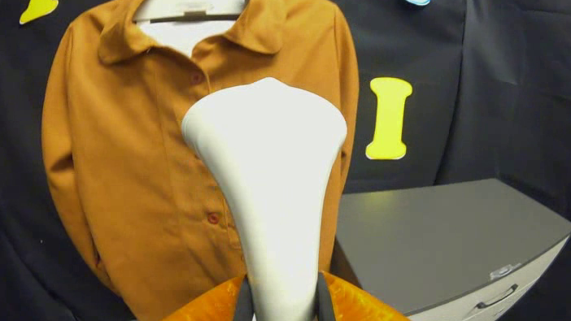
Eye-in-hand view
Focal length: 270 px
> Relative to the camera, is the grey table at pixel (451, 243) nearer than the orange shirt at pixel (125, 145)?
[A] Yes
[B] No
B
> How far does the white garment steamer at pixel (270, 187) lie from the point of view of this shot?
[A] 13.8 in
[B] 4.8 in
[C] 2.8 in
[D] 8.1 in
B
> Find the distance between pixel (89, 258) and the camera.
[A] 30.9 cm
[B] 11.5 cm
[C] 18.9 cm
A
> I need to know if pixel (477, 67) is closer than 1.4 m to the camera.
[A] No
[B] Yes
B
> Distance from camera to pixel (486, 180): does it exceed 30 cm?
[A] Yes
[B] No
A
